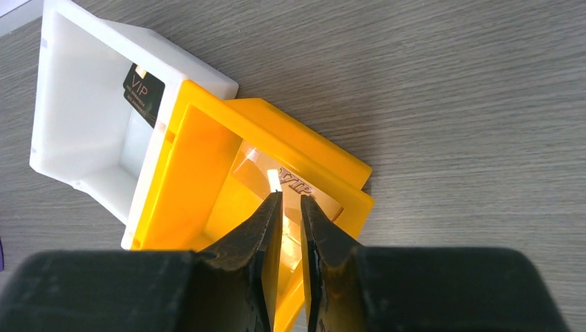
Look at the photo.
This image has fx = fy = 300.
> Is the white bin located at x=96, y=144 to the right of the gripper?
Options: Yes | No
No
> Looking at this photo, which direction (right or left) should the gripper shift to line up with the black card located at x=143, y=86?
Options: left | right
left
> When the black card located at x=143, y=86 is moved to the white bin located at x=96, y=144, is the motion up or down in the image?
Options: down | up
down
